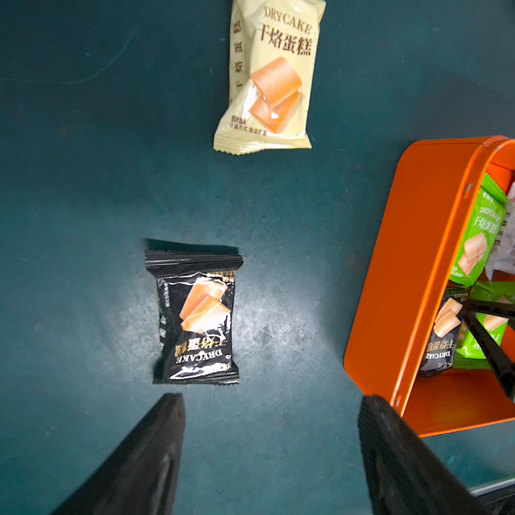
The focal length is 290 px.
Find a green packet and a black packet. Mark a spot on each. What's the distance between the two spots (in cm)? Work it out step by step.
Green packet: pixel (488, 211), depth ≈ 22.0 cm
Black packet: pixel (196, 277), depth ≈ 15.6 cm
Gap across the image ≈ 21.0 cm
Depth gap = 22.0 − 15.6 = 6.4 cm
Straight-line distance = √(gap across the image² + depth gap²) = √(21.0² + 6.4²) = 22.0 cm
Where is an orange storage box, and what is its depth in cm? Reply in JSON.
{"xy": [456, 401], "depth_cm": 23.7}
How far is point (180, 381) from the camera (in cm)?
17.3
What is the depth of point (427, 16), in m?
0.177
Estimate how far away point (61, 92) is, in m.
0.127
